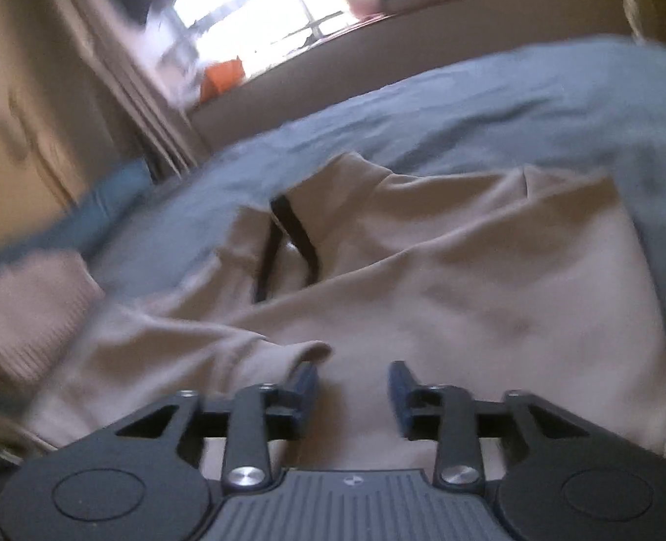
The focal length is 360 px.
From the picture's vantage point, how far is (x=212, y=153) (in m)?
1.787

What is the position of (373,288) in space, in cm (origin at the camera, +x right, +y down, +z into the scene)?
(2.8, 1.2, 24.9)

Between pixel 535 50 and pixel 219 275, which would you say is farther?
pixel 535 50

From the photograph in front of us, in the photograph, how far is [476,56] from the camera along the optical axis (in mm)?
1157

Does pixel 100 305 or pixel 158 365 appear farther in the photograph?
pixel 100 305

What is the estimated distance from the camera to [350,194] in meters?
0.316

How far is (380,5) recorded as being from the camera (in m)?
1.248

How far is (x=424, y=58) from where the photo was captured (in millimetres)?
1236

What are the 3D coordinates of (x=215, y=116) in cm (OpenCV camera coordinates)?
(-59.9, -77.7, 166.5)

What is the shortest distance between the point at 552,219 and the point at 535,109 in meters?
0.249

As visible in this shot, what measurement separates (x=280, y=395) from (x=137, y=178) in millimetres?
1326

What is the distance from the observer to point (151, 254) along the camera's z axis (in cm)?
60.3

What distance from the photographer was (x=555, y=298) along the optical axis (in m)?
0.168

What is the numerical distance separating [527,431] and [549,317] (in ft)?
0.384

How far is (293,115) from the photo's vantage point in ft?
5.085

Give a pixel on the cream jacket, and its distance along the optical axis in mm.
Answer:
[480, 300], 197 mm

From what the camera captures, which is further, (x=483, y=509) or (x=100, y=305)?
(x=100, y=305)

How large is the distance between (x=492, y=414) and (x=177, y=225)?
0.682 metres
